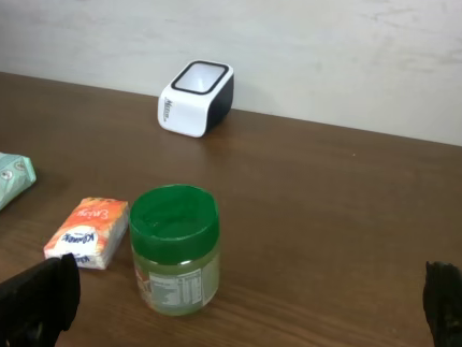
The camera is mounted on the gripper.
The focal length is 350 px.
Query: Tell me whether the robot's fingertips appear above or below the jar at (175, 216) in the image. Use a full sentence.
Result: In the image, the robot's fingertips are below the jar at (175, 216).
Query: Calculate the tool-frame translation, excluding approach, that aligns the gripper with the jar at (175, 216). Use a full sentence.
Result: To center the jar at (175, 216) on the tool axis, the gripper moves 0.049 meters to the left and 0.075 meters down.
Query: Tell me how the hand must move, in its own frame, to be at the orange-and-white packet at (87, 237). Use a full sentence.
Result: In the end effector's own frame, reaching the orange-and-white packet at (87, 237) takes a move of 0.140 meters to the left, 0.128 meters down and 0.178 meters forward.
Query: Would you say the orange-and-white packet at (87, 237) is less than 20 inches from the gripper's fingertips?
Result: yes
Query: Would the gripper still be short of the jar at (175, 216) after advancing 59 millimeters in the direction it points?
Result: yes
